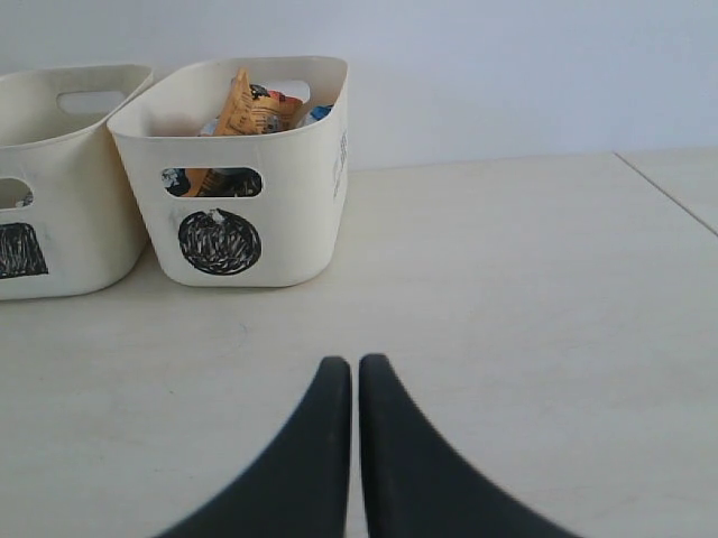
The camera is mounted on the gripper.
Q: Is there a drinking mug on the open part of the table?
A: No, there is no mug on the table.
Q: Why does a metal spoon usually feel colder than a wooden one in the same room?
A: Metal conducts heat away from your hand faster than wood does.
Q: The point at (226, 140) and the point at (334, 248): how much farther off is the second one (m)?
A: about 0.148 m
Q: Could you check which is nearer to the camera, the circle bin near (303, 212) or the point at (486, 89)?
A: the circle bin near (303, 212)
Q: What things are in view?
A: Two off-white bins, snack-like packets, a pale table, dark gripper fingers
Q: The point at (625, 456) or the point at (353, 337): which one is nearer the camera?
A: the point at (625, 456)
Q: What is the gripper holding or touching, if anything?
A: Nothing
